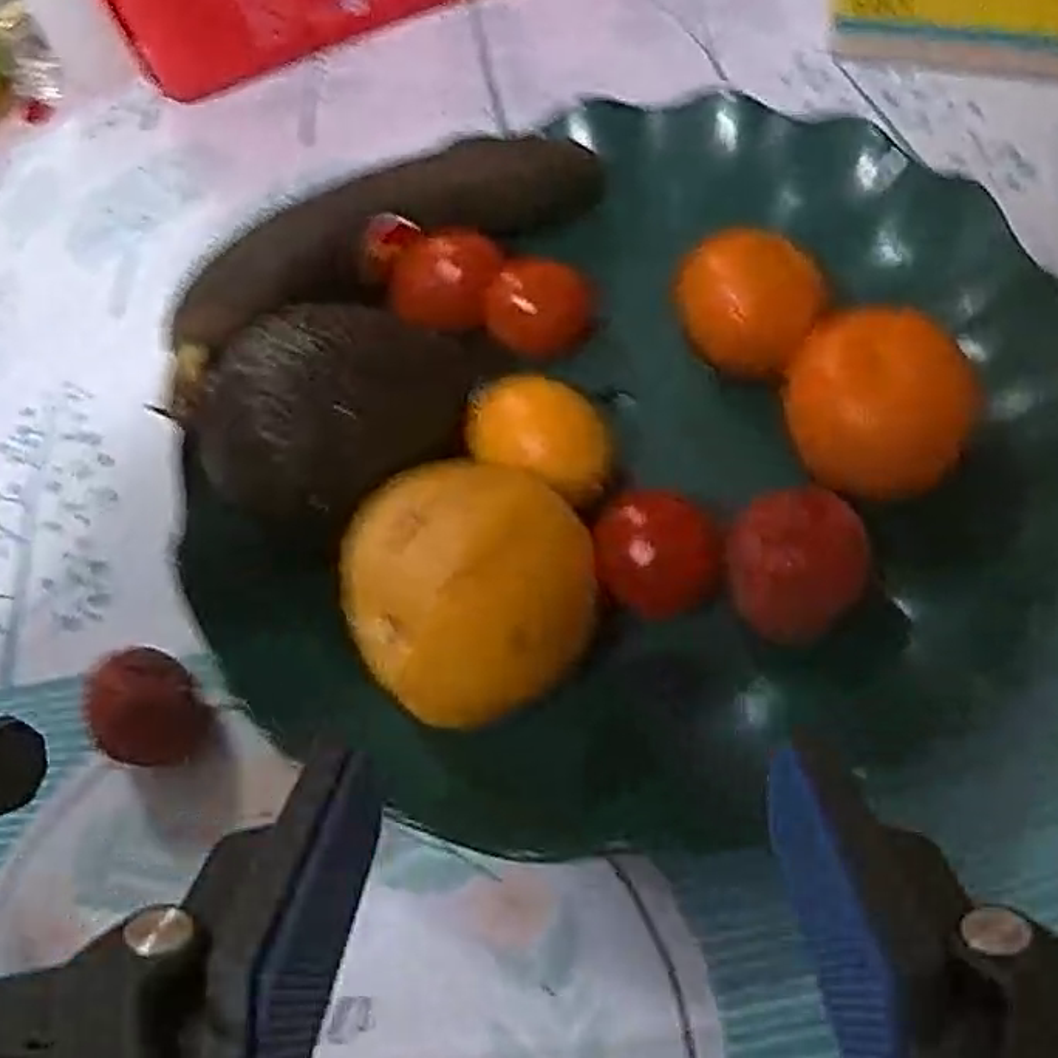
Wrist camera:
Question: Suppose the lychee at [795, 557] slid a tiny bit left within the picture. Would its on-screen distance from the dark avocado at [322, 402] grow?
A: no
B: yes
Answer: A: no

Question: To widen the gap between the lychee at [795, 557] and the yellow lemon at [469, 591] by nudging only the yellow lemon at [469, 591], which side of the yellow lemon at [469, 591] do you touch, left or right, in the camera's view?
A: left
B: right
Answer: B: right

Question: Sorting detections by x descending, would the dark green wavy plate at [1017, 302] come before or after an object sitting exactly at the image centre?
A: after
B: before
Answer: B: before

Question: After a vertical flip of this frame, where would the dark green wavy plate at [1017, 302] appear: right or left?
A: right
B: left
Answer: A: right

